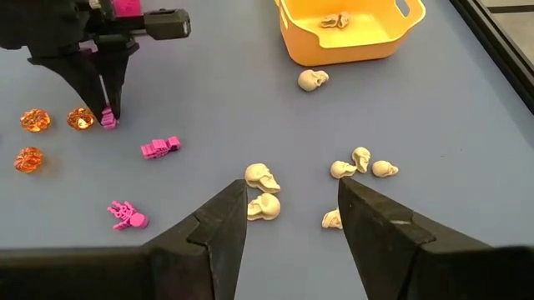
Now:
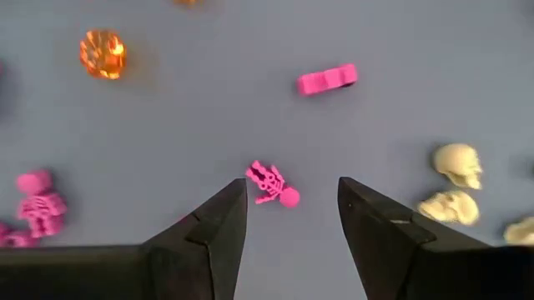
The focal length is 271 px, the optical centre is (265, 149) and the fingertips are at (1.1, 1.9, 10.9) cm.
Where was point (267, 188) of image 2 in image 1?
[121, 216]
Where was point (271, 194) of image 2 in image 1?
[124, 219]
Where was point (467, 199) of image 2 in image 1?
[269, 196]
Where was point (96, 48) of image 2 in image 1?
[23, 157]
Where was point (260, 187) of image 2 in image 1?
[116, 215]
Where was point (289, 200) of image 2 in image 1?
[136, 221]
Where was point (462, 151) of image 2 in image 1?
[252, 165]
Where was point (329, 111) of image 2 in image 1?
[167, 165]
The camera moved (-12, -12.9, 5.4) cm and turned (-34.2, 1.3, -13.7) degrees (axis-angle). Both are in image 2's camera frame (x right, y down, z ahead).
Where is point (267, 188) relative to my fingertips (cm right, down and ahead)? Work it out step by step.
Match in image 1: (121, 216)
Lens distortion: small
With the camera's turn undone = (121, 216) rotated by (34.2, -1.3, 13.7) degrees = (110, 8)
Shift in y = 8 - 188 = -180 px
Pixels from centre = 8 - 149 = -141 px
Depth = (focal length * move down - pixels from centre * move ahead) / shift = (271 * (-12.9) - (-141) * 5.4) / (-180) = (-3495.9 - (-761.4)) / (-180) = -2734.5 / (-180) = 15.2 cm
Right of the camera = (x - centre x) * depth / focal length = (267 - 265) * 15.2 / 271 = 0.1 cm
Down from the camera = (y - centre y) * depth / focal length = (188 - 149) * 15.2 / 271 = 2.2 cm
From the fingertips = (right, down, depth) - fingertips = (0.1, 2.2, 15.2) - (1.1, 1.9, 10.9) = (-1.0, 0.3, 4.3) cm
Between the fingers? no
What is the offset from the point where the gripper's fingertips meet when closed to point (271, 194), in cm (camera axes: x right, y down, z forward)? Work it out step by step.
Match in image 1: (124, 219)
Lens distortion: small
With the camera's turn undone = (124, 219) rotated by (34.2, -1.3, 13.7) degrees = (113, 13)
Shift in y = 13 - 194 = -181 px
Pixels from centre = 13 - 149 = -136 px
Depth = (focal length * move down - pixels from centre * move ahead) / shift = (271 * (-12.9) - (-136) * 5.4) / (-181) = (-3495.9 - (-734.4)) / (-181) = -2761.5 / (-181) = 15.3 cm
Right of the camera = (x - centre x) * depth / focal length = (271 - 265) * 15.3 / 271 = 0.3 cm
Down from the camera = (y - centre y) * depth / focal length = (194 - 149) * 15.3 / 271 = 2.5 cm
From the fingertips = (right, down, depth) - fingertips = (0.3, 2.5, 15.3) - (1.1, 1.9, 10.9) = (-0.8, 0.6, 4.4) cm
Between the fingers? no
